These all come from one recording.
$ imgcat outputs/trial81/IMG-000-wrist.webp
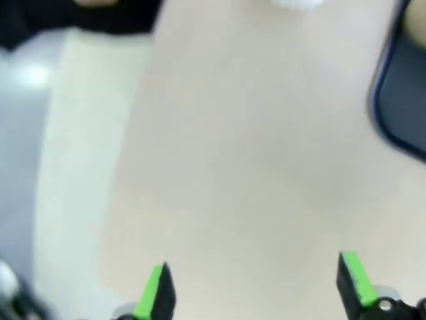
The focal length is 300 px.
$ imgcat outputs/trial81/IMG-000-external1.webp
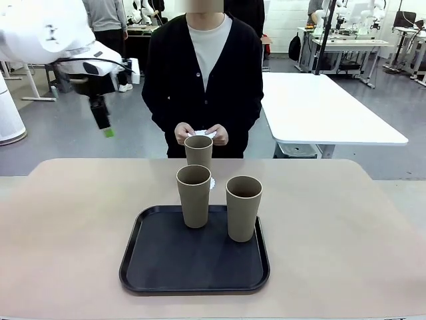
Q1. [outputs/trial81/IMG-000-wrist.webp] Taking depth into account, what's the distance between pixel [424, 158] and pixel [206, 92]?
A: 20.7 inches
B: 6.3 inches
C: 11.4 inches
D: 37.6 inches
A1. C

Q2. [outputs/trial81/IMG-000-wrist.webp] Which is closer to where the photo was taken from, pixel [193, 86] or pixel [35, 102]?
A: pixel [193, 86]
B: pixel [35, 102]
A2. A

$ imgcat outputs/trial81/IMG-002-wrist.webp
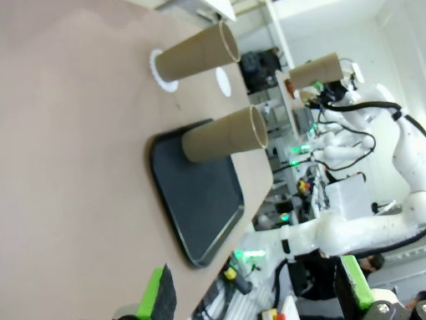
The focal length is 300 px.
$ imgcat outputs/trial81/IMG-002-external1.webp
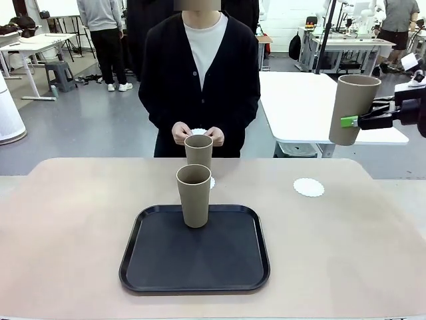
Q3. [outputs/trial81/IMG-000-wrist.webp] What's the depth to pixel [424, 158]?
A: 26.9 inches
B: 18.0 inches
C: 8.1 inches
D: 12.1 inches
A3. D

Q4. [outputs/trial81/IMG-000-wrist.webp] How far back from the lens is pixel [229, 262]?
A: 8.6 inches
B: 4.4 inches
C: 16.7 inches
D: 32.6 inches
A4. C

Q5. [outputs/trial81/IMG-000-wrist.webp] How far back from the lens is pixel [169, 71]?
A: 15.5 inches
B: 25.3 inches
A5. A

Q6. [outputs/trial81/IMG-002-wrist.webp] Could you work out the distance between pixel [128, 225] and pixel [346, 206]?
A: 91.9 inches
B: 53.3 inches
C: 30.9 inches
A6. A

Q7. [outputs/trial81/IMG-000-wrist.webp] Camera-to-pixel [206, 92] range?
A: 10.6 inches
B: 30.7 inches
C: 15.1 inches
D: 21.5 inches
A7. C

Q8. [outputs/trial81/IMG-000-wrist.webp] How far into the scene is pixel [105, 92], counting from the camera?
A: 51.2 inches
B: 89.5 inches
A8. A

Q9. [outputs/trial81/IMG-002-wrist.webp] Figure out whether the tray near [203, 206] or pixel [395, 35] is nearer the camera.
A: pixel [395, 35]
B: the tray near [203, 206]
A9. B

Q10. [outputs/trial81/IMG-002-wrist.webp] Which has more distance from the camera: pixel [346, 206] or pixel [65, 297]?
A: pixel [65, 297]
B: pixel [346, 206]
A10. B

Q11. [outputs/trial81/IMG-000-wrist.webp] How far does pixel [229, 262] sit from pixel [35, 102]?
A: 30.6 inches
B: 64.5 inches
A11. B

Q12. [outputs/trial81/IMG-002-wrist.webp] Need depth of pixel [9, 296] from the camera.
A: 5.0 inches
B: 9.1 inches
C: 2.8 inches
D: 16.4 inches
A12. B

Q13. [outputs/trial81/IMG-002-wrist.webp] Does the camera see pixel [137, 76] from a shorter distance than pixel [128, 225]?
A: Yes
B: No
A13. B

